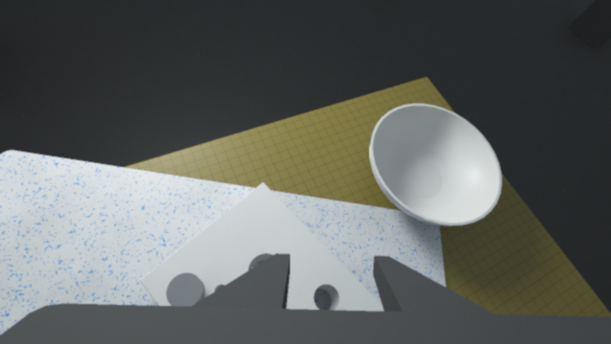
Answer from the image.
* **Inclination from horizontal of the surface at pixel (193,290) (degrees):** 0
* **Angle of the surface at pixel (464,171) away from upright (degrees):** 49
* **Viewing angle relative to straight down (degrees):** 28
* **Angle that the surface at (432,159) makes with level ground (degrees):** 6
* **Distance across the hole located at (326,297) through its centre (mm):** 26
